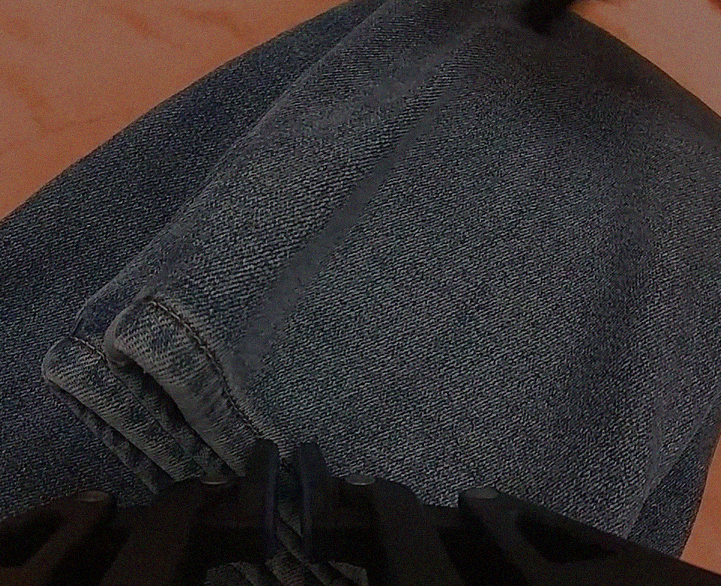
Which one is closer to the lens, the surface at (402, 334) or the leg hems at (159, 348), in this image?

The leg hems at (159, 348).

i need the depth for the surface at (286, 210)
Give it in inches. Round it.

6 inches.

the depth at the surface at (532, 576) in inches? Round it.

3 inches.

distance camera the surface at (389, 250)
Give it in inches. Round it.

7 inches.

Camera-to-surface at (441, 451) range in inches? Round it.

6 inches.

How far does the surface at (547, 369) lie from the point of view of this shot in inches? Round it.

6 inches.

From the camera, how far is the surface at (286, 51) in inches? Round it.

7 inches.

